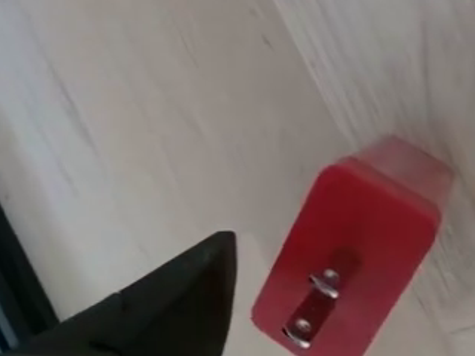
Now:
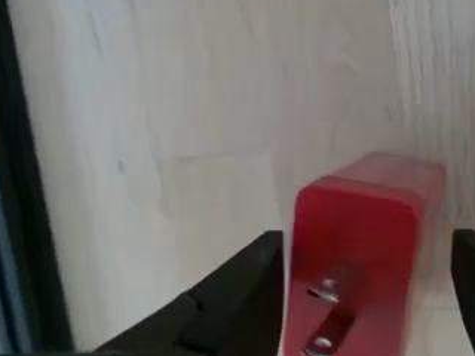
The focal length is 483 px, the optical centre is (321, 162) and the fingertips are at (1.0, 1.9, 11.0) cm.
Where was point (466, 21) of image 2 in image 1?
[379, 60]
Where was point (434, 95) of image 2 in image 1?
[375, 133]
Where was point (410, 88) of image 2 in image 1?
[352, 134]
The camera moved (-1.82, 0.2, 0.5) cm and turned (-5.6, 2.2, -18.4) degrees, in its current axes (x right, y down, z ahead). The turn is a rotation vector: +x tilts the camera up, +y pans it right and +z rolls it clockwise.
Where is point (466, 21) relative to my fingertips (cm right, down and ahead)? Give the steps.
In image 1: (379, 60)
Lens distortion: small
Without the rotation = (379, 60) rotated by (5.6, -2.2, 18.4) degrees = (399, 32)
Shift in x = 399 − 466 = -67 px
Pixels from centre = 399 − 321 = 78 px
Depth = (focal length × move right − pixels from centre × move ahead) / shift = (483 × (-1.82) − 78 × 0.5) / (-67) = (-879.06 − 39) / (-67) = -918.06 / (-67) = 13.7 cm
Right of the camera = (x − centre x) × depth / focal length = (466 − 321) × 13.7 / 483 = 4.1 cm
Down from the camera = (y − centre y) × depth / focal length = (21 − 162) × 13.7 / 483 = -4.0 cm
Offset = (right, down, depth) − fingertips = (4.1, -4.0, 13.7) − (1.0, 1.9, 11.0) = (3.1, -5.9, 2.7) cm
Between the fingers? no
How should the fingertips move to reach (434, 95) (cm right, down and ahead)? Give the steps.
In image 1: (375, 133)
Lens distortion: small
Without the rotation = (375, 133) rotated by (5.6, -2.2, 18.4) degrees = (371, 102)
Shift in x = 371 − 434 = -63 px
Pixels from centre = 371 − 321 = 50 px
Depth = (focal length × move right − pixels from centre × move ahead) / shift = (483 × (-1.82) − 50 × 0.5) / (-63) = (-879.06 − 25) / (-63) = -904.06 / (-63) = 14.4 cm
Right of the camera = (x − centre x) × depth / focal length = (434 − 321) × 14.4 / 483 = 3.4 cm
Down from the camera = (y − centre y) × depth / focal length = (95 − 162) × 14.4 / 483 = -2.0 cm
Offset = (right, down, depth) − fingertips = (3.4, -2.0, 14.4) − (1.0, 1.9, 11.0) = (2.4, -3.9, 3.4) cm
Between the fingers? no
